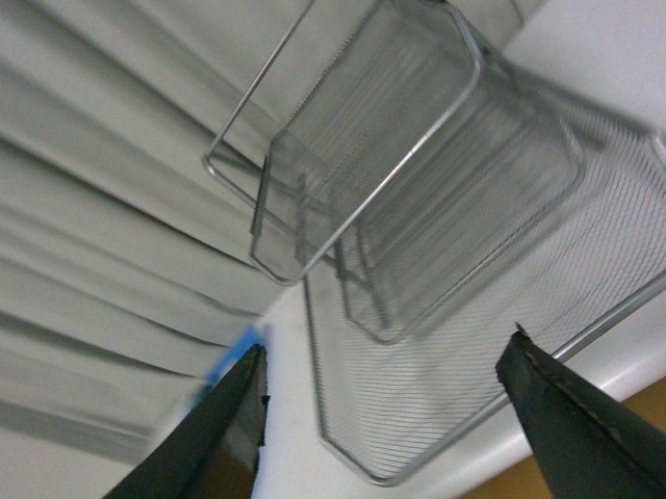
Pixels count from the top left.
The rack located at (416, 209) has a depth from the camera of 533 millimeters.
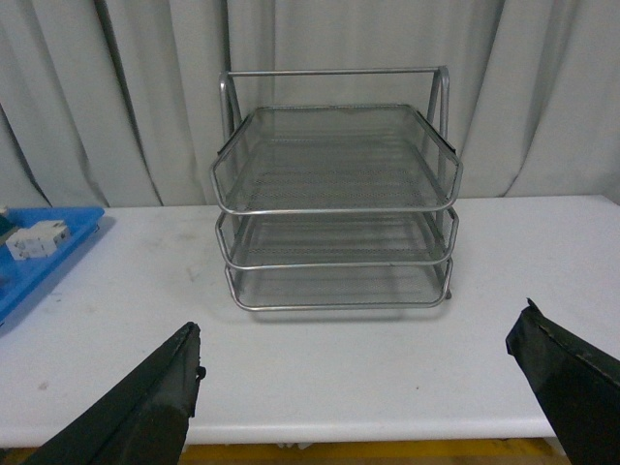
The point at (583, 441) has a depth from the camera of 79 millimeters.
